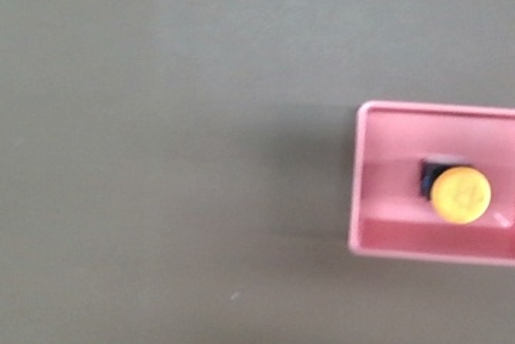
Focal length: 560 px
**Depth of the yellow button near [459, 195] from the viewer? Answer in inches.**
Looking through the camera, the yellow button near [459, 195] is about 14.8 inches away.

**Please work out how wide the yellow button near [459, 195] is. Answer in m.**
Width-wise, the yellow button near [459, 195] comes in at 0.039 metres.

